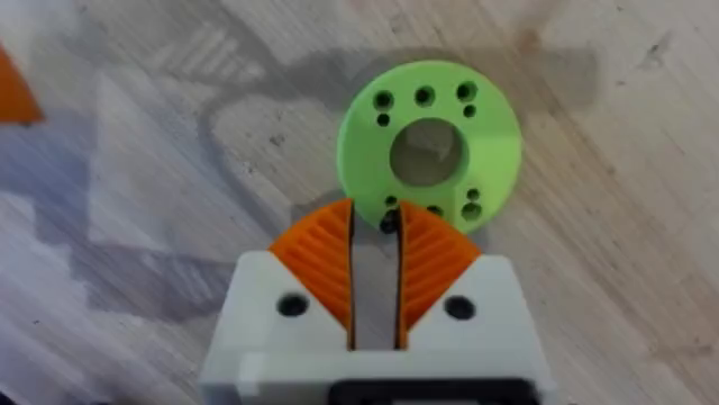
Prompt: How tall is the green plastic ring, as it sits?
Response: 0.022 m

